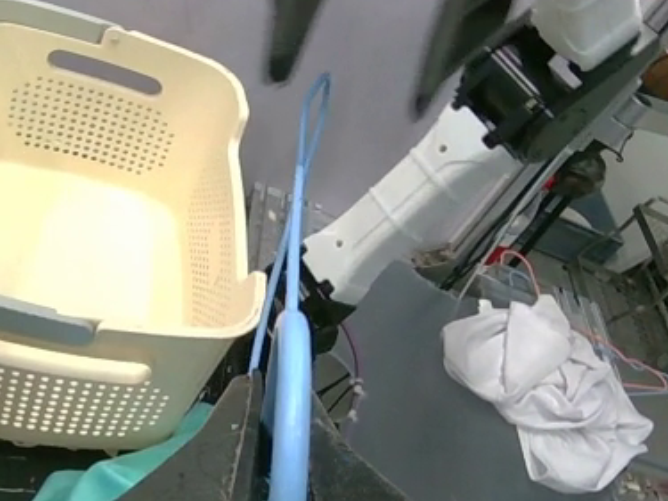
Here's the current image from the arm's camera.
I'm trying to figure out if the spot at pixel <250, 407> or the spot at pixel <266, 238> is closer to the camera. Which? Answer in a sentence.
The spot at pixel <250, 407> is in front.
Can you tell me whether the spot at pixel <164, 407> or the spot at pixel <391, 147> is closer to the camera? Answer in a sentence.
That's the spot at pixel <164, 407>.
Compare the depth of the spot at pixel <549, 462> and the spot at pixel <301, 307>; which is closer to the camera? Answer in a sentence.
Pretty sure it's the spot at pixel <301, 307>.
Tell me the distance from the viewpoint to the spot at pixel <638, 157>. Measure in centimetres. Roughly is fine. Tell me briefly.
Approximately 291 centimeters.
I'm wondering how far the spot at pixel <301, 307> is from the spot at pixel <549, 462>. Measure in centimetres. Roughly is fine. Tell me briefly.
Close to 39 centimeters.
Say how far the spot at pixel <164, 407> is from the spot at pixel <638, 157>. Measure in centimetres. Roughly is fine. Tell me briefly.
Estimated: 277 centimeters.
